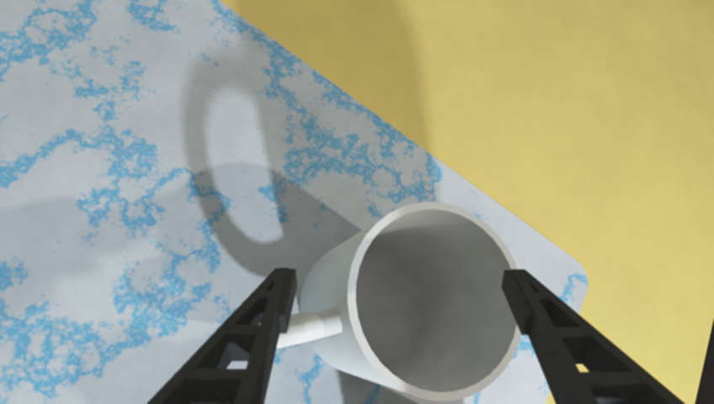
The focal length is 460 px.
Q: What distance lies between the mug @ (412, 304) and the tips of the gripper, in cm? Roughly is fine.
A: 13 centimeters.
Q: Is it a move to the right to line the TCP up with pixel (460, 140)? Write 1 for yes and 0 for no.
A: 1
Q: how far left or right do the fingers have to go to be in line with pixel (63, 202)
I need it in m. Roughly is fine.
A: 0.16 meters left.
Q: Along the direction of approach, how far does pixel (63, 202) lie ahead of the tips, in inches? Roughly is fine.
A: 3 inches.
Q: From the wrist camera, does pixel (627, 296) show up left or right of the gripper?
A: Right.
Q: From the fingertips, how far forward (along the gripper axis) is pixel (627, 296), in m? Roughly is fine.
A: 0.14 meters.
